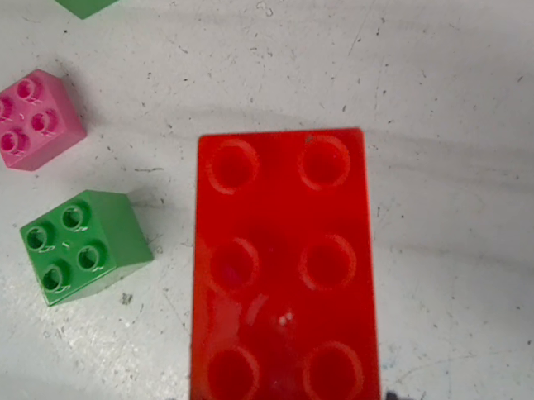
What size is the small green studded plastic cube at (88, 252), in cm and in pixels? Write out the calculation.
Real size ≈ 3.4 cm
Opposite edges: (67, 202), (103, 288)
Apparent size = √((103 − 67)² + (288 − 202)²) = 93 px
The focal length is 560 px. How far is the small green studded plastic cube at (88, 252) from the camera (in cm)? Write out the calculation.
Distance from the camera = focal length × real size / apparent size = 560 × 3.4 / 93 = 20.5 cm
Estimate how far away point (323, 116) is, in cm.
25.0
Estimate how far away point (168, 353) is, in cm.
24.2
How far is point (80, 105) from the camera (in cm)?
26.6
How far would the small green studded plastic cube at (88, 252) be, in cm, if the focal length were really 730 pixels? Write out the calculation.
Distance from the camera = focal length × real size / apparent size = 730 × 3.4 / 93 = 26.7 cm
